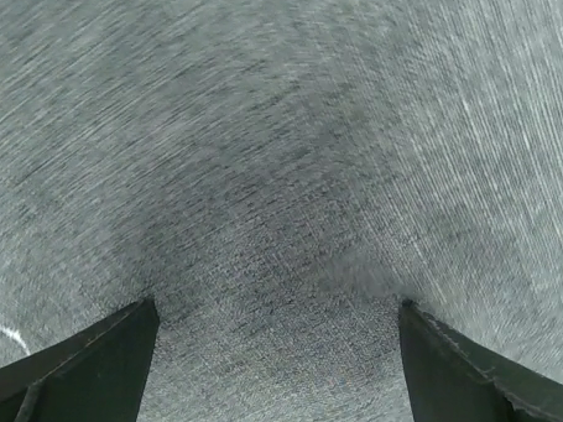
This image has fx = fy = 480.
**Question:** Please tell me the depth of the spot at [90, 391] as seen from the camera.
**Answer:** 10.1 cm.

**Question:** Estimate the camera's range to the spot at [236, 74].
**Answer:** 12.0 cm.

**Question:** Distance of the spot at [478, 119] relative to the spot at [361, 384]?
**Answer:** 9.5 cm.

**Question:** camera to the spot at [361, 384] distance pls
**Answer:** 16.2 cm.

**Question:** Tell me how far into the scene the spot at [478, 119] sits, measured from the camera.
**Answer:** 12.1 cm.

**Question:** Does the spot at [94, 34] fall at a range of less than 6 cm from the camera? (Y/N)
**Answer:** N.

